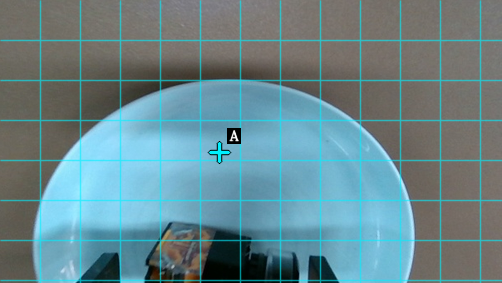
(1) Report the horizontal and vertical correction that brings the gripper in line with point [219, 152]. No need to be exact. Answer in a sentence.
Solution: The end effector points straight at point [219, 152] after shifting 2 mm to the right and 57 mm up.
